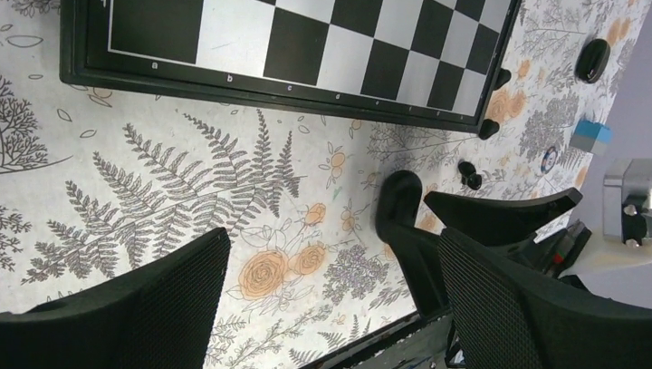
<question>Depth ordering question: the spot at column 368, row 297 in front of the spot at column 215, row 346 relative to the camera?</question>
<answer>no</answer>
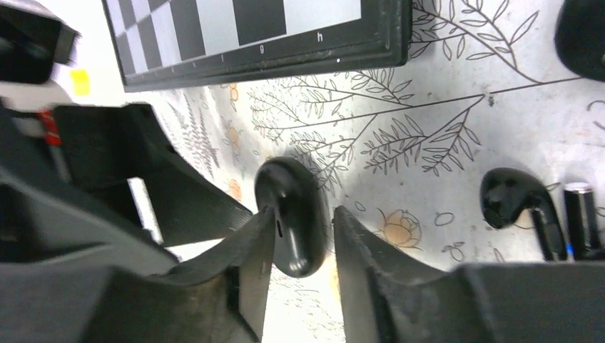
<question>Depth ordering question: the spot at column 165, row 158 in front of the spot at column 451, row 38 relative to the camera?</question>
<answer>no</answer>
